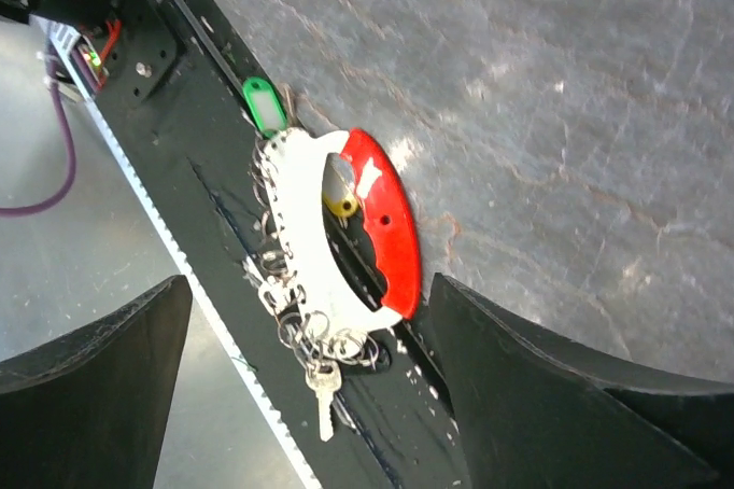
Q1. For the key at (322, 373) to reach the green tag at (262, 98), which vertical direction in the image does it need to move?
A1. up

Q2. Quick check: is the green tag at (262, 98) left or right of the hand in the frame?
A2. left

